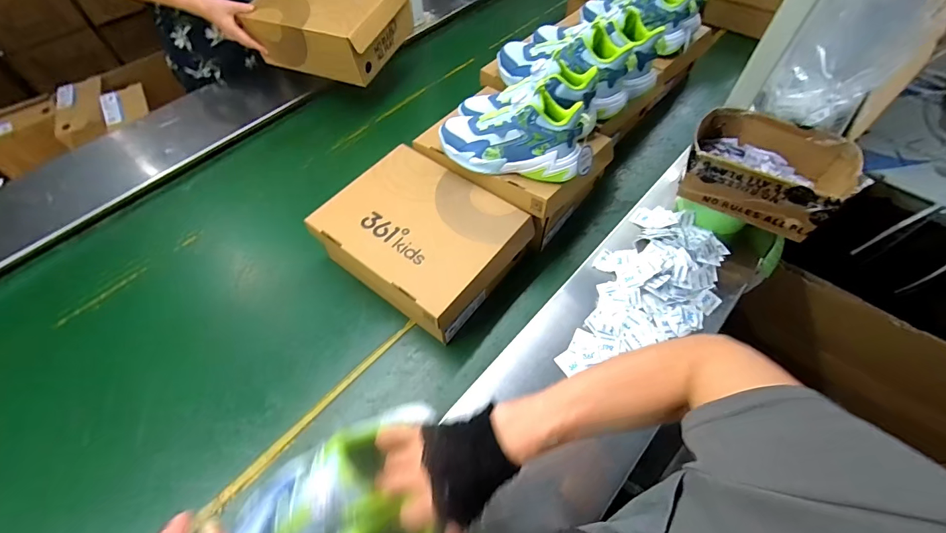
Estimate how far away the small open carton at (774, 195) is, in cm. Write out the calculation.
Endpoints: (693, 137), (861, 188)
Physical size ~ 31.0 cm
Size in pixels = sqrt((861 - 693)**2 + (188 - 137)**2) = 176 px
Focal length ~ 400 px
Depth = focal length * physical size / size in pixels = 400 * 31.0 / 176 = 70.5 cm
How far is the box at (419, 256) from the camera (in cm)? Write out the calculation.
Endpoints: (353, 179), (496, 286)
Physical size ~ 31.6 cm
Size in pixels = sqrt((496 - 353)**2 + (286 - 179)**2) = 179 px
Depth = focal length * physical size / size in pixels = 400 * 31.6 / 179 = 70.6 cm
